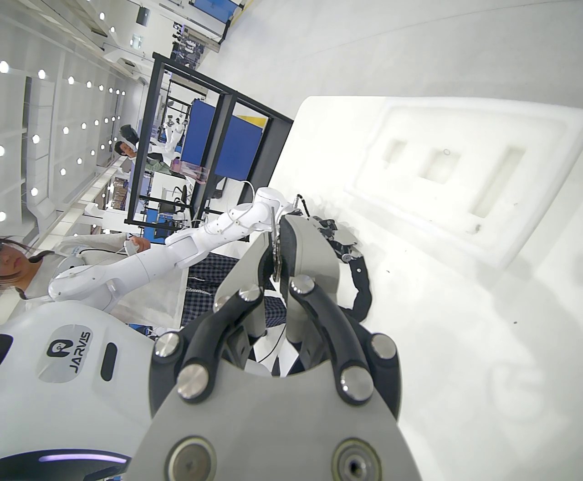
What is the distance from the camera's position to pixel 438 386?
0.308m

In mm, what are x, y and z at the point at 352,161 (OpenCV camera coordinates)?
(160, -169, 529)

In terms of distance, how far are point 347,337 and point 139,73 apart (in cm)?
729.2

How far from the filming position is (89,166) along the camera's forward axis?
518.1 cm

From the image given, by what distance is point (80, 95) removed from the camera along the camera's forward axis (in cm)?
439.4

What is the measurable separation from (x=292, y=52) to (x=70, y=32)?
4.416m

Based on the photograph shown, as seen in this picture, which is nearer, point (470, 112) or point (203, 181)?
point (470, 112)

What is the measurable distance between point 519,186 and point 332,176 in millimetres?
384

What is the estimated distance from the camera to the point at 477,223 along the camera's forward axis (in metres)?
0.280

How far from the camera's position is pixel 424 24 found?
3.418 feet

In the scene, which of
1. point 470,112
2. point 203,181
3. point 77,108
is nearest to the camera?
point 470,112

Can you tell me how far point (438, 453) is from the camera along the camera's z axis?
0.930ft

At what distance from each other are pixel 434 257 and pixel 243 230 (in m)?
0.433

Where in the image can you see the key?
[275,256]

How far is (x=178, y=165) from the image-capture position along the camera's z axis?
106.0 centimetres

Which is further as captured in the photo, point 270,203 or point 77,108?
point 77,108

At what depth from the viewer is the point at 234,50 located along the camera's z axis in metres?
4.089

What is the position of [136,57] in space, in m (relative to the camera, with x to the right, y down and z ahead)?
(-3.592, -4.175, 4.902)
